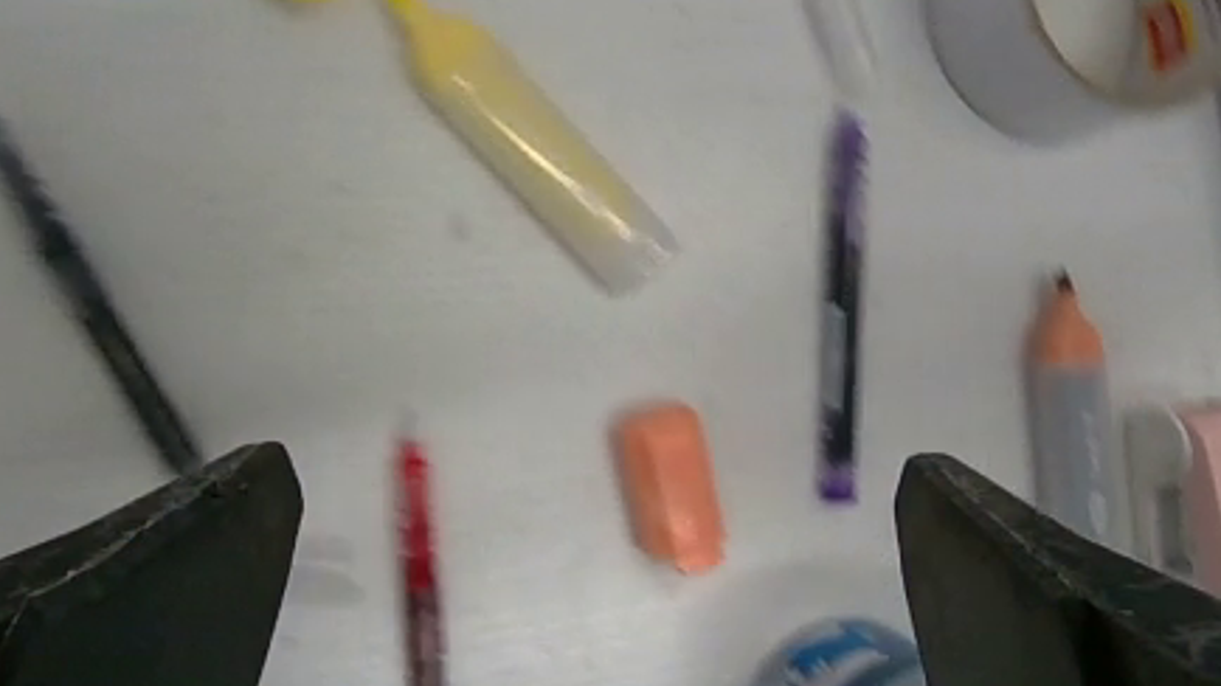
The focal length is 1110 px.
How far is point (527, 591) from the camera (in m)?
0.31
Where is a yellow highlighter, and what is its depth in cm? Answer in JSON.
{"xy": [462, 71], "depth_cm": 29.2}
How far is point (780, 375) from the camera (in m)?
0.33
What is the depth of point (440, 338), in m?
0.30
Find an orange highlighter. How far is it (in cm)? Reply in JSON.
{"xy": [1067, 375], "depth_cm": 34.5}
